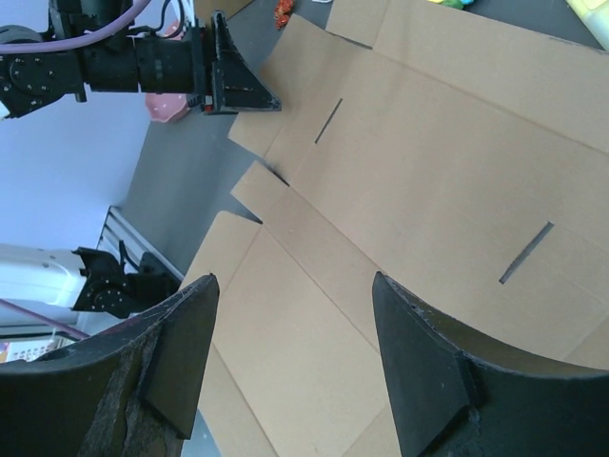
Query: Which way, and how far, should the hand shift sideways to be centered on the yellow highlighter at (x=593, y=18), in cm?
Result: Estimate: 22.0 cm right.
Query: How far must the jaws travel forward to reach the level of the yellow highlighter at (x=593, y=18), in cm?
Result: Around 21.8 cm forward.
